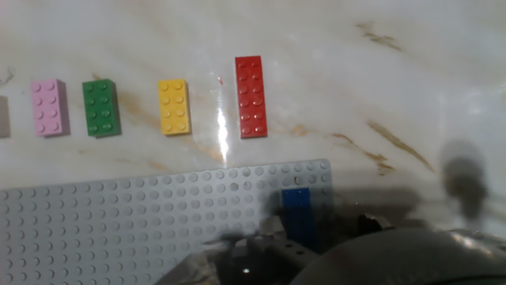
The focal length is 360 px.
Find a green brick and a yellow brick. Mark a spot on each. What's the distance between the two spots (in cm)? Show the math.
Green brick: pixel (99, 90), depth ≈ 21.2 cm
Yellow brick: pixel (172, 91), depth ≈ 21.3 cm
Difference across the image ≈ 4.3 cm
Depth difference = 21.3 - 21.2 = 0.1 cm
Total distance = √(difference across the image² + depth difference²) = √(4.3² + 0.1²) = 4.3 cm
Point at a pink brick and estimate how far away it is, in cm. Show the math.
Position in the image: (48, 89)
Edges: (47, 80), (52, 135)
Span in pixels = √((52 - 47)² + (135 - 80)²) = 55 px
Physical span ≈ 3.2 cm
Distance from the camera = focal length × physical span / span in pixels = 360 × 3.2 / 55 = 20.9 cm
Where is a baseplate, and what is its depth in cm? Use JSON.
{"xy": [99, 233], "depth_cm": 21.4}
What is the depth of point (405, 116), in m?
0.225
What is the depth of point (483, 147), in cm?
22.6
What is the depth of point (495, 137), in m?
0.226
